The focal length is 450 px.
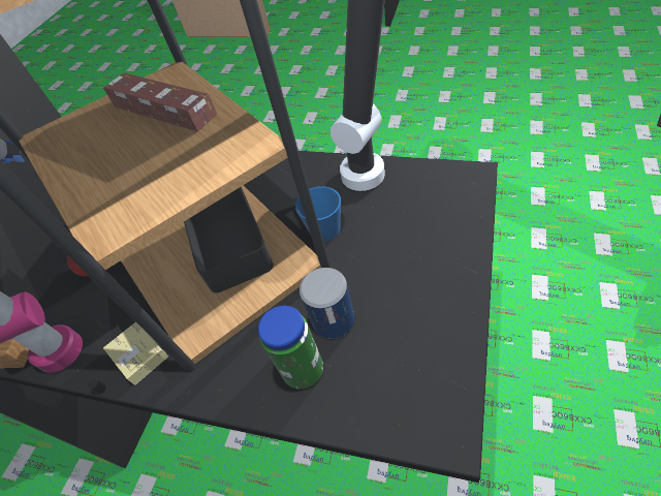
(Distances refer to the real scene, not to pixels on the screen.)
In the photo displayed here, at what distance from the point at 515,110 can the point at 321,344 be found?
87.15 inches

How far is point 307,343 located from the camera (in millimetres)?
631

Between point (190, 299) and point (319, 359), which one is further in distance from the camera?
point (190, 299)

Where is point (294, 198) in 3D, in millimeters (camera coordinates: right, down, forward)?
(-76, -106, 982)

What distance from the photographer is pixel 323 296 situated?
2.247ft

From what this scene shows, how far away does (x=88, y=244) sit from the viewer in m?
0.568

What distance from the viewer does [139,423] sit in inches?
65.39

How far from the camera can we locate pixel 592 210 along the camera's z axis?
196.6 centimetres

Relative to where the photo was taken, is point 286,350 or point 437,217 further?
point 437,217

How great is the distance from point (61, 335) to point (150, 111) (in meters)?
0.421

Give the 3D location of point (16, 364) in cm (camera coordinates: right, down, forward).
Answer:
(-54.4, 20.2, 81.6)

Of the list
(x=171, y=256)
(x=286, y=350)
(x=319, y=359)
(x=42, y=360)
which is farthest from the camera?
(x=171, y=256)

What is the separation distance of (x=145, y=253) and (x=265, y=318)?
1.381ft

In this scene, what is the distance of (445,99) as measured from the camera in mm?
2623

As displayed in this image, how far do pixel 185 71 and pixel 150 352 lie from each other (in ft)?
1.582

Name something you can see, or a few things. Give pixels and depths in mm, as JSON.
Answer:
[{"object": "box", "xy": [161, 101], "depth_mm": 678}, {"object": "bin", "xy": [227, 242], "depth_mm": 907}, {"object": "cup", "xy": [323, 208], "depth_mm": 910}]

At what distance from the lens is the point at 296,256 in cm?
86.0

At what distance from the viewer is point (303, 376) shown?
676 millimetres
